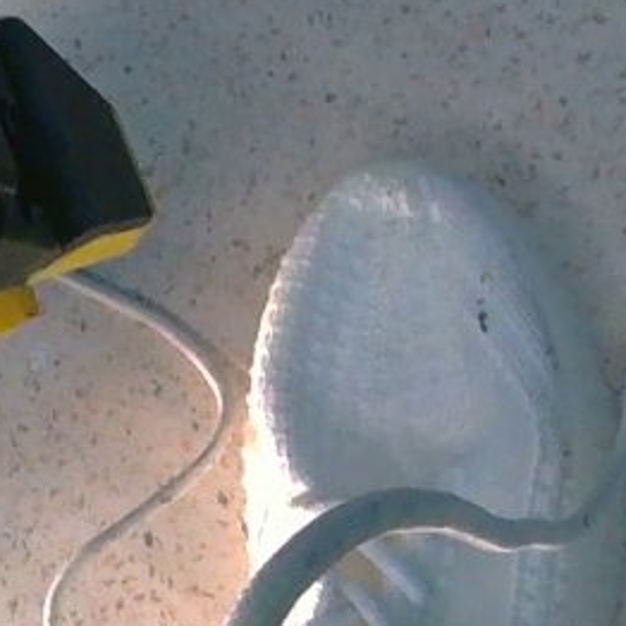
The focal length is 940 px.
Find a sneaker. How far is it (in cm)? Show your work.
Position in the image: (424, 359)
Endpoints: (254, 426), (624, 522)
Size in pixels = sqrt((624 - 254)^2 + (522 - 426)^2) = 382 px
Actual size ≈ 9.2 cm
Depth = focal length * actual size / size in pixels = 940 * 9.2 / 382 = 22.6 cm
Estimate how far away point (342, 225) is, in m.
0.241
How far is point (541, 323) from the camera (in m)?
0.224
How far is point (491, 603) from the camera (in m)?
0.210
